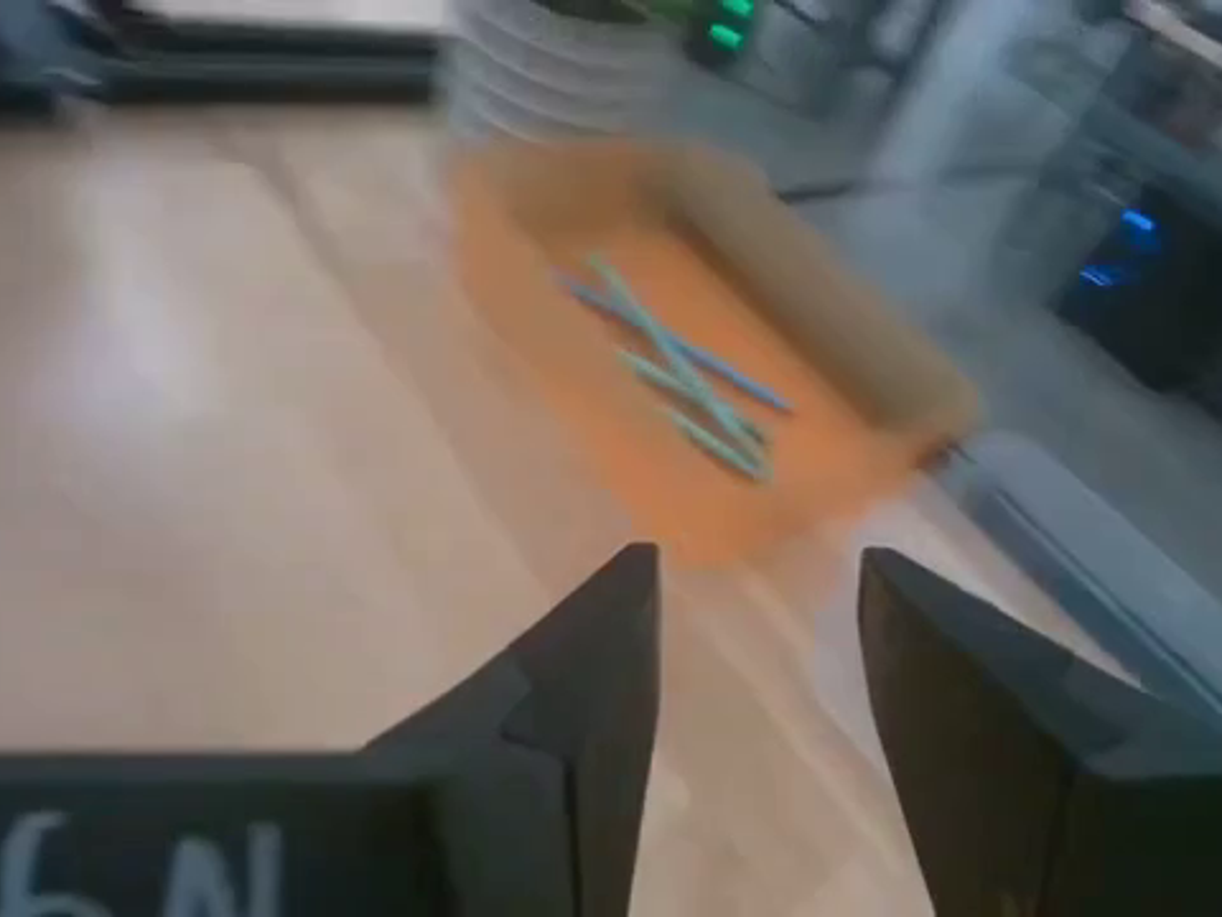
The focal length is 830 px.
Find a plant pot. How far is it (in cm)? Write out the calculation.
Position in the image: (558, 77)
Edges: (449, 70), (670, 70)
Apparent size = 670 − 449 = 221 px
Real size ≈ 13.6 cm
Depth = focal length × real size / apparent size = 830 × 13.6 / 221 = 51.1 cm
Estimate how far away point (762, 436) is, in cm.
45.8
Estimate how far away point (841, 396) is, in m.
0.511
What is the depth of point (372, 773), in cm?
3.6
